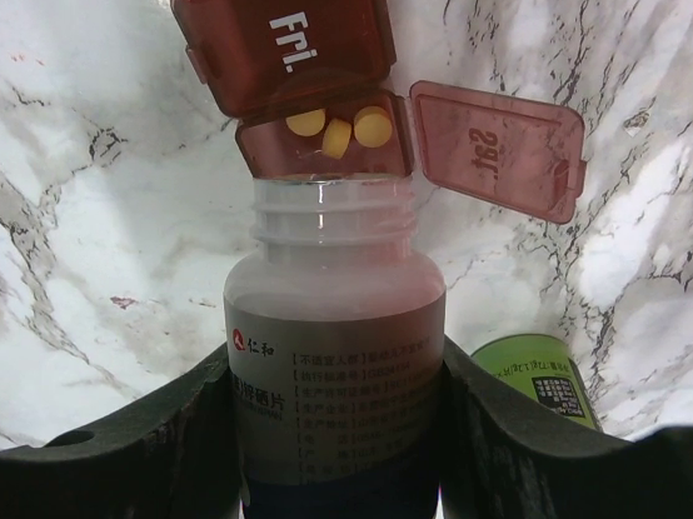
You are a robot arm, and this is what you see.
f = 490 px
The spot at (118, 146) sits 0.142 meters from the camera.
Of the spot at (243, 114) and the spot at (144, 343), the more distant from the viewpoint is the spot at (144, 343).
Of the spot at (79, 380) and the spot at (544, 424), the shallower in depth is the spot at (544, 424).
